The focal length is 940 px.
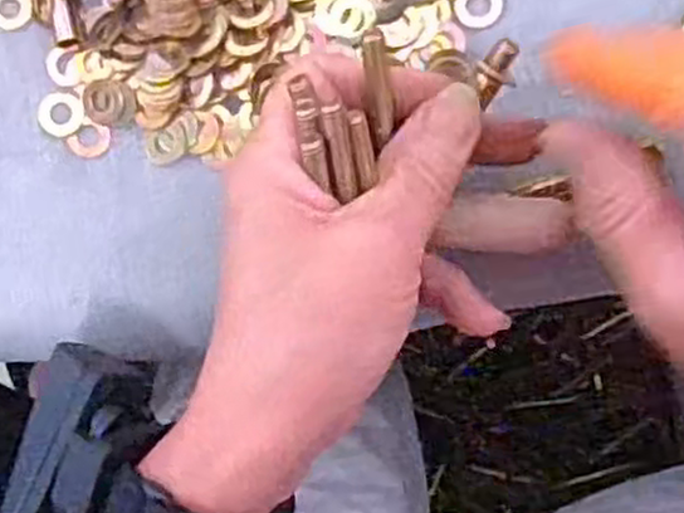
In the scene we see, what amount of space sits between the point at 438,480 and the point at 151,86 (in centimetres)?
42.1

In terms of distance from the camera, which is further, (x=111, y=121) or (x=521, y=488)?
(x=521, y=488)

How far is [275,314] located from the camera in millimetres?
268

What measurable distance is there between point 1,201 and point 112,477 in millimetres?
122

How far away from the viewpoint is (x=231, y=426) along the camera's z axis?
27.0cm

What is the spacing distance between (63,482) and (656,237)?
192mm

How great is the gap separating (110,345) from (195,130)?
8.7cm

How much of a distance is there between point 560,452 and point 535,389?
0.04 metres

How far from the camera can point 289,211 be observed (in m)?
0.28

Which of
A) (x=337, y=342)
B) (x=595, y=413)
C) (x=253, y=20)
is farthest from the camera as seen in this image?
(x=595, y=413)

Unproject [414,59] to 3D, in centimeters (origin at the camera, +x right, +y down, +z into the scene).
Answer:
(2.5, -7.0, 34.5)

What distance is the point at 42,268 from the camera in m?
0.35

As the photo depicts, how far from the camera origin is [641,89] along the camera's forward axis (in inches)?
9.90

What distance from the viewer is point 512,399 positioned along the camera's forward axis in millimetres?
664

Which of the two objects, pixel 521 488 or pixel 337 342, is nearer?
pixel 337 342

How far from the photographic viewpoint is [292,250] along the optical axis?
27.1 centimetres

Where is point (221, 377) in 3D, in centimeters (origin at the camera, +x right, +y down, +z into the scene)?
(-3.6, 3.6, 27.3)

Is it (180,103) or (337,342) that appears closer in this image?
(337,342)

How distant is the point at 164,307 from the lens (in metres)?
0.35

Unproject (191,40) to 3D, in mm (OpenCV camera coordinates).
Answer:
(-55, -78, 341)

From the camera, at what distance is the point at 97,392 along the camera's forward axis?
0.29 m

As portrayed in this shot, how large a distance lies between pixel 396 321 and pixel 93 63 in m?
0.16

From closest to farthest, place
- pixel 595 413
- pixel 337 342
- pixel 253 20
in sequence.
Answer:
1. pixel 337 342
2. pixel 253 20
3. pixel 595 413
